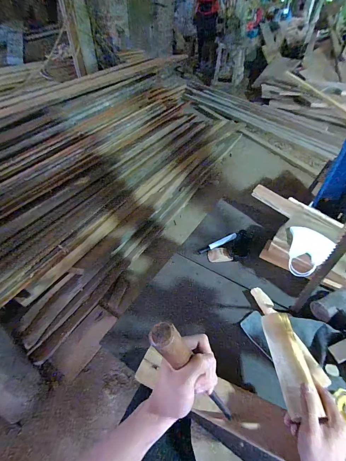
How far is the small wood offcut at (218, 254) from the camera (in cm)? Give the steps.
Opposite edges: (208, 259), (232, 257)
Actual size across the line of sight ≈ 7.4 cm
Apparent size = sqrt((232 - 208)^2 + (259 - 257)^2) = 24 px
Focal length ≈ 250 px
Distance = focal length * actual size / apparent size = 250 * 7.4 / 24 = 77.1 cm
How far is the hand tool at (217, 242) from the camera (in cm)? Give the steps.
Opposite edges: (198, 253), (236, 234)
Actual size across the line of sight ≈ 12.9 cm
Apparent size = sqrt((236 - 198)^2 + (253 - 234)^2) = 42 px
Distance = focal length * actual size / apparent size = 250 * 12.9 / 42 = 76.8 cm
